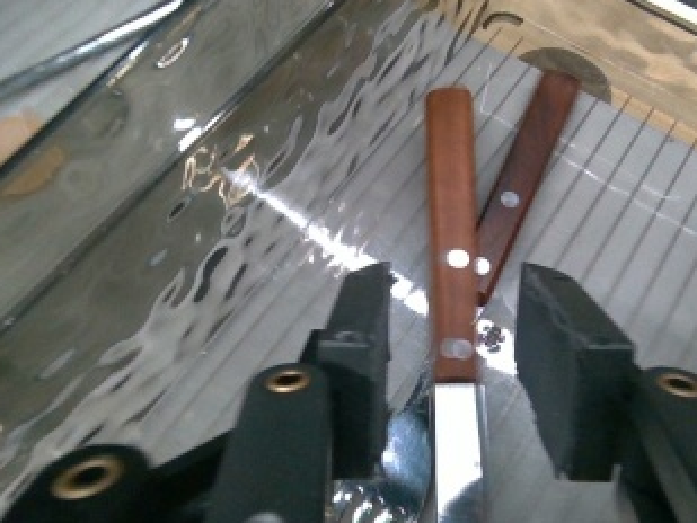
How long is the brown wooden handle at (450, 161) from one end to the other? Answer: 9.6 centimeters.
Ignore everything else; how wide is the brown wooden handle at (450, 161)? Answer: 1.3 centimeters.
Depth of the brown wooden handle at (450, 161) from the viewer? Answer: 15.9 centimeters.
